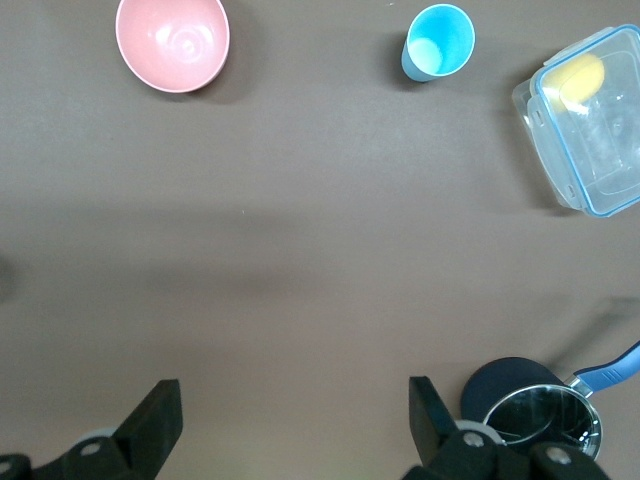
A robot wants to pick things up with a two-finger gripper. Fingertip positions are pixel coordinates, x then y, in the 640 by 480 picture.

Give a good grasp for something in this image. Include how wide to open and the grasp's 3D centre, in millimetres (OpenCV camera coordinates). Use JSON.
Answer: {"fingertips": [[406, 77], [421, 61]], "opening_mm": 26, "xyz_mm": [115, -216, 484]}

